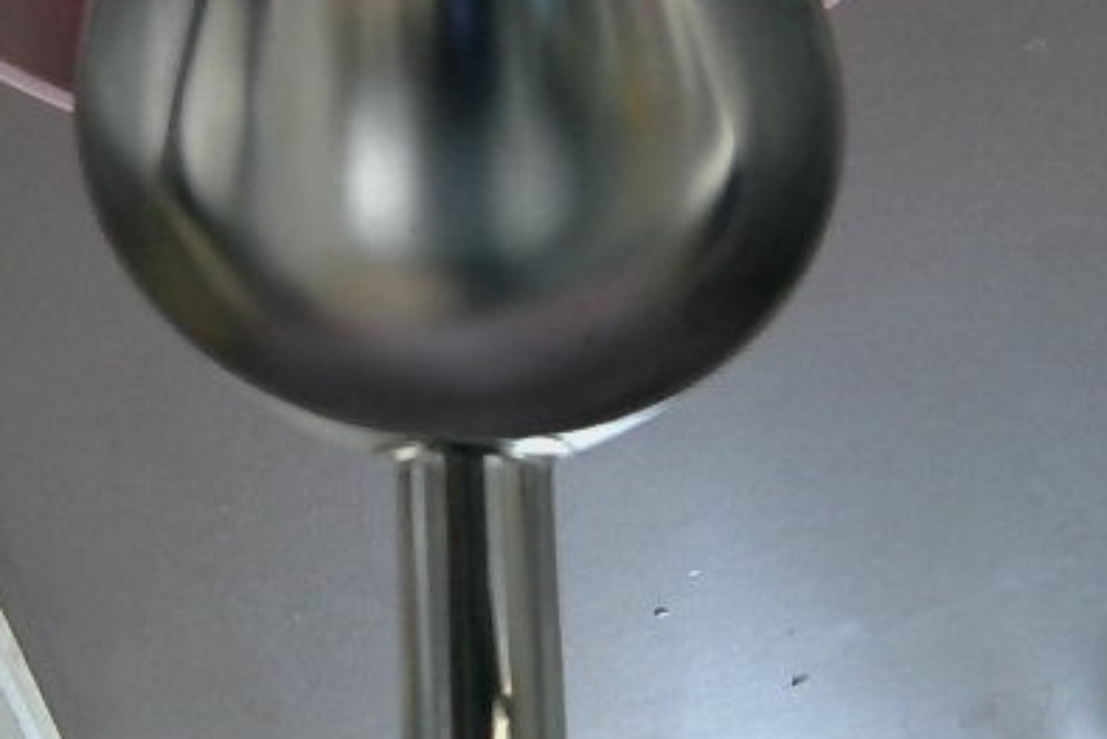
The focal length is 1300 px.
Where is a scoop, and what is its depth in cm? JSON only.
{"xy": [462, 147], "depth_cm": 14.1}
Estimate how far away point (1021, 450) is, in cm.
41.3
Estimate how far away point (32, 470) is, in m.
0.38
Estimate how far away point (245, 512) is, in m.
0.40
